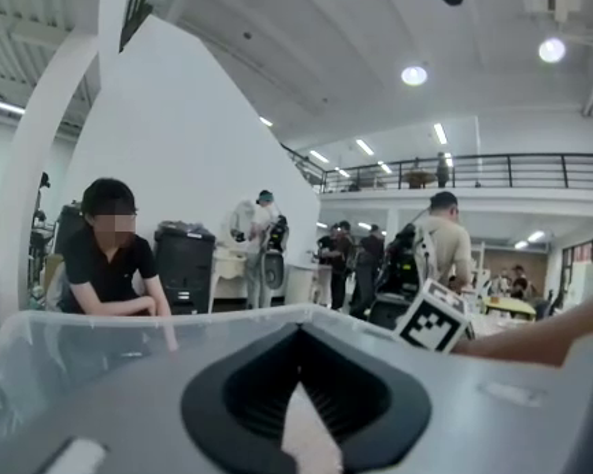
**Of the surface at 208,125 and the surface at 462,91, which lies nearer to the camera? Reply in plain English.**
Pretty sure it's the surface at 208,125.

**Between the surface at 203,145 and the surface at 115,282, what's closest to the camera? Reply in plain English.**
The surface at 115,282 is closer to the camera.

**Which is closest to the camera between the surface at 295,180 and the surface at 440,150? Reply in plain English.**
Closer: the surface at 295,180

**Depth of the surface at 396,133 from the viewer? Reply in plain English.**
21.9 ft or so.

